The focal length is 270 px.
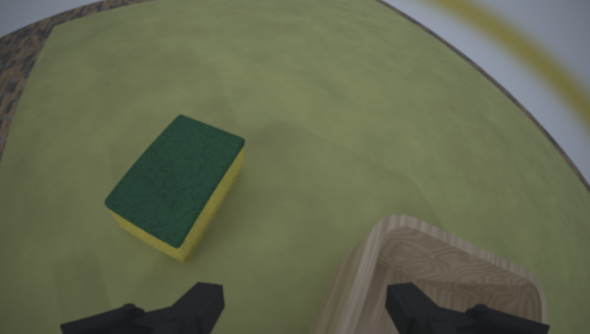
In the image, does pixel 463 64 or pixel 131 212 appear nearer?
pixel 131 212

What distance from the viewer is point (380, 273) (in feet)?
0.581

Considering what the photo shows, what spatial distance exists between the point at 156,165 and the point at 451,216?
0.254 meters

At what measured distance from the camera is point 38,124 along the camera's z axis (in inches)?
7.82

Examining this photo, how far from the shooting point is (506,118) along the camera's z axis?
1.312 ft

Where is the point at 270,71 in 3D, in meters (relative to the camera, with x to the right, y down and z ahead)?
(-0.030, -0.117, 0.316)

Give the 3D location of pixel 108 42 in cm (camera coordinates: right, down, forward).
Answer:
(-28.6, -18.8, 31.3)

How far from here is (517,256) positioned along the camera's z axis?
207mm

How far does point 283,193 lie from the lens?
21.0 centimetres

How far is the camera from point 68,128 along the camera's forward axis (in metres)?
0.204

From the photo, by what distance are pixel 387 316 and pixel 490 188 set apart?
0.215 m

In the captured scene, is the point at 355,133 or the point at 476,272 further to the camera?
the point at 355,133

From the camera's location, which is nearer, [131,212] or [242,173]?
[131,212]

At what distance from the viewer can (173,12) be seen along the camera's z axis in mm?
399

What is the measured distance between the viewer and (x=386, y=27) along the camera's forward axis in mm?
534

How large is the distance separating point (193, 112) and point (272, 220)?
5.34 inches

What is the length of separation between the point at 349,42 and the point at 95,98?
1.277ft
